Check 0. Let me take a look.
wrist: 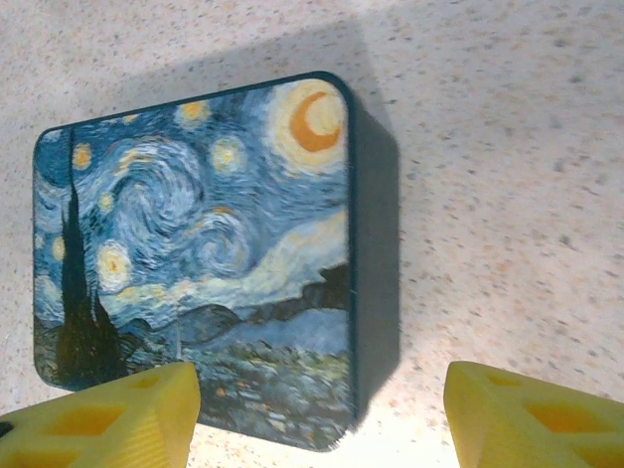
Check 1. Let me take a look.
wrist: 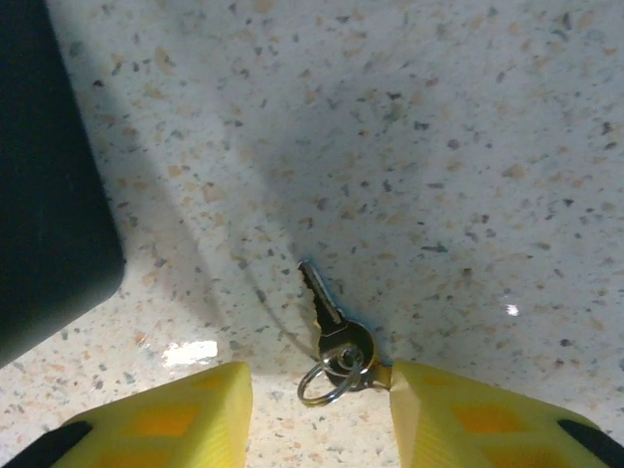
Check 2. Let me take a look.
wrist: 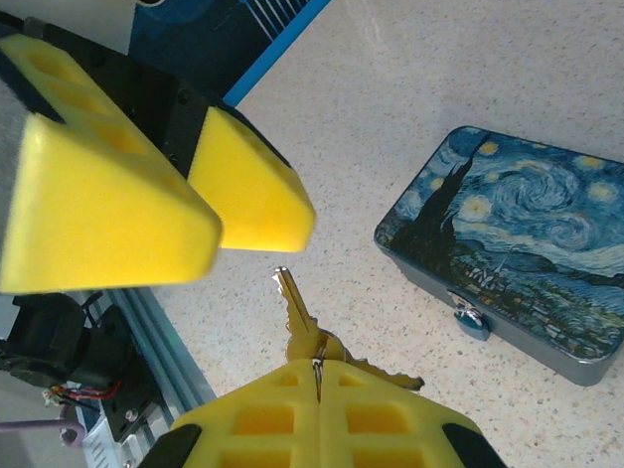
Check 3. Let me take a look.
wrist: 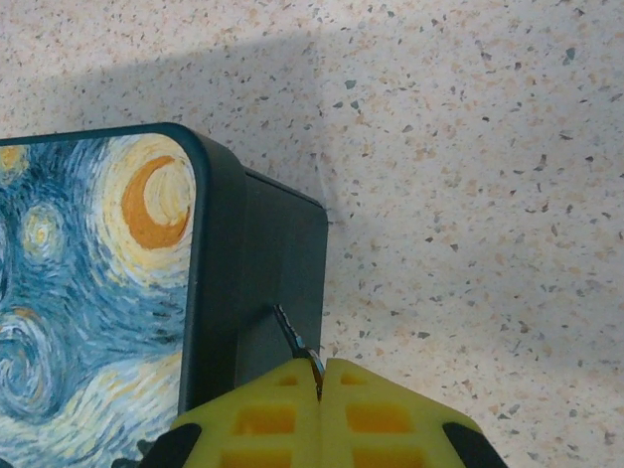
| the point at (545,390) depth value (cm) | 11.5 |
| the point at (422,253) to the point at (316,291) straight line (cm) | 3.9 |
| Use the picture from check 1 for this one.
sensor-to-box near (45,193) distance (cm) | 7.4 |
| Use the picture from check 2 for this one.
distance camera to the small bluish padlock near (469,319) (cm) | 29.0 |
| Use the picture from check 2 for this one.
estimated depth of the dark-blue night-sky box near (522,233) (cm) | 25.8 |
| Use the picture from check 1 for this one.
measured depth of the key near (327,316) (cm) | 9.2 |
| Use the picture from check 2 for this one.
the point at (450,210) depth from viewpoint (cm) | 29.3 |
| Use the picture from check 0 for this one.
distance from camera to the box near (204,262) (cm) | 15.0 |
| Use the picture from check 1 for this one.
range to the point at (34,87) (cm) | 7.6 |
